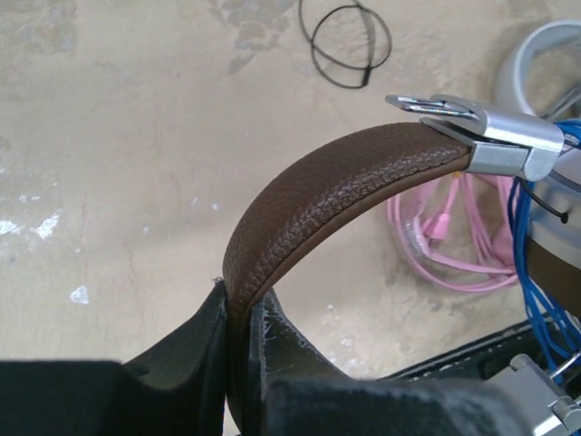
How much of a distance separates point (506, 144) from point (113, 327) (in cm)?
38.1

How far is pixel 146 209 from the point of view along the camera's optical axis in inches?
16.12

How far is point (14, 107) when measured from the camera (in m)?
0.373

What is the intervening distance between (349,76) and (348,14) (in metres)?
0.072

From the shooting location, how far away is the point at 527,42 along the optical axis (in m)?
0.520

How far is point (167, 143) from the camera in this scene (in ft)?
1.371

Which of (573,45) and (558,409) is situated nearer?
(558,409)

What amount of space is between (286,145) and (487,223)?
0.277 metres

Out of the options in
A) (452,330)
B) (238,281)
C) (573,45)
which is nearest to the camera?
(238,281)

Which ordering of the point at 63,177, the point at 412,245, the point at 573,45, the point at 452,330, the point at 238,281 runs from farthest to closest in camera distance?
the point at 573,45
the point at 452,330
the point at 412,245
the point at 63,177
the point at 238,281

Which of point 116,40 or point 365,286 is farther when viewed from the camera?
point 365,286

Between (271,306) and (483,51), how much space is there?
55.5cm

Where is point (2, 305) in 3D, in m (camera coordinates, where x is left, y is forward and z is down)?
(0.256, 0.365, 0.077)

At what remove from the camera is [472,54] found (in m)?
0.546

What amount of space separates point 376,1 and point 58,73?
35.8cm

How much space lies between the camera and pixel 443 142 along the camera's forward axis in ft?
0.352

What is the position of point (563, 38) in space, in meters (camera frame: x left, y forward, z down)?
(-0.344, 0.550, -0.226)

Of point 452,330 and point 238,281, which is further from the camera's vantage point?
point 452,330

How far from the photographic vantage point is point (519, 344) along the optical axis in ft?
1.785

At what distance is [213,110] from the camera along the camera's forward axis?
1.425 ft

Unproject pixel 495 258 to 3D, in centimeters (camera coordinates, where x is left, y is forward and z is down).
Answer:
(-24.9, 52.8, 4.9)

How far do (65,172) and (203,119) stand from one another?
5.55 inches

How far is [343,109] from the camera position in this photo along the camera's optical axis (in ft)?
1.588
